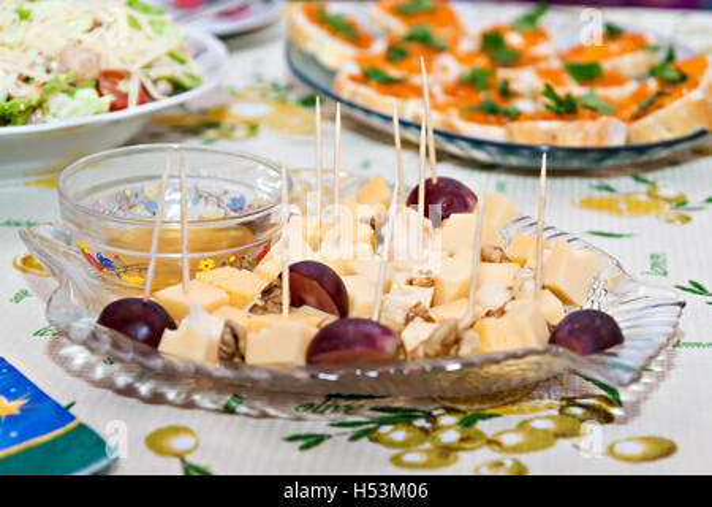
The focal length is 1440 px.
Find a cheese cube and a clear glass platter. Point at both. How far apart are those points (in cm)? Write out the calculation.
Cheese cube: pixel (513, 330), depth ≈ 46.2 cm
Clear glass platter: pixel (391, 377), depth ≈ 44.1 cm
Offset in the image plane ≈ 4.2 cm
Depth offset = 46.2 - 44.1 = 2.1 cm
Distance = √(offset in the image plane² + depth offset²) = √(4.2² + 2.1²) = 4.7 cm
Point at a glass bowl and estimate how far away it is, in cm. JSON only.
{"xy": [133, 200], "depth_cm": 58.2}
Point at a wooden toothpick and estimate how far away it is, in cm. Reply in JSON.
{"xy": [318, 171], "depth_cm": 53.6}
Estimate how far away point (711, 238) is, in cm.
60.9
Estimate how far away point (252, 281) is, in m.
0.50
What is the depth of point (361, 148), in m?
0.72
